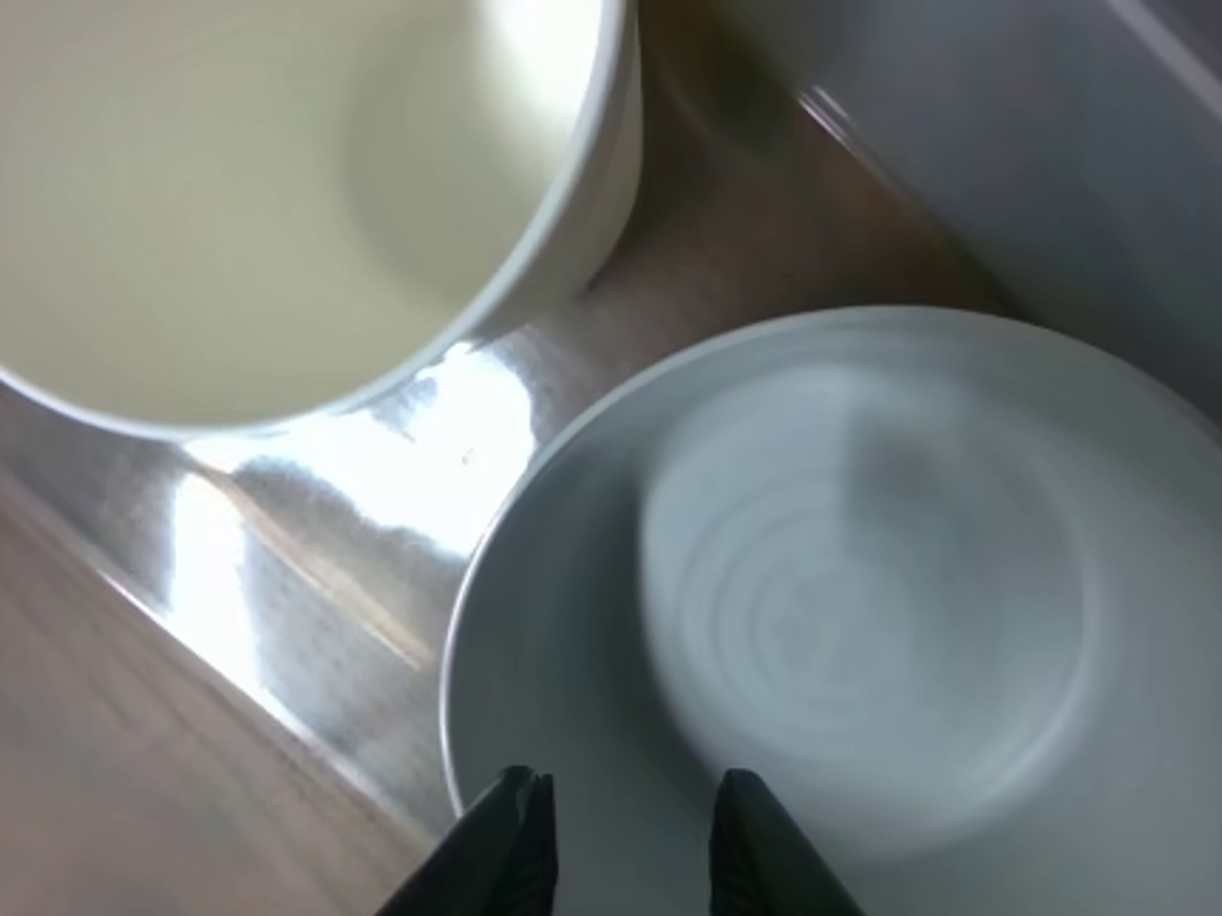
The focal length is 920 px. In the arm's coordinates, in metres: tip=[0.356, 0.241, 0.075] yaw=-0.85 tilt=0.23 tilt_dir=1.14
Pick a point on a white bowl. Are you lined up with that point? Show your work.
White bowl: pixel (891, 568)
Spot straight below the gripper: (663, 604)
Error right in the picture ≈ 0.041 m
Error up in the picture ≈ 0.008 m
Picture right, in the arm's axes = (cos(yaw), sin(yaw)) = (cos(-0.85), sin(-0.85)) = (0.660, -0.751)
Picture up, in the arm's axes = (-sin(yaw), cos(yaw)) = (0.751, 0.660)
Move = error right × picture right + error up × picture up = 0.041 × (0.660, -0.751) + 0.008 × (0.751, 0.660) = (0.033, -0.026) m
Goal = tip + move = (0.356, 0.241) + (0.033, -0.026) = (0.389, 0.215) m
Distance to move = √(0.033² + (-0.026)²) = 0.042 m
Lined up (within 0.02 m)? 0.042 ≥ 0.02, so no
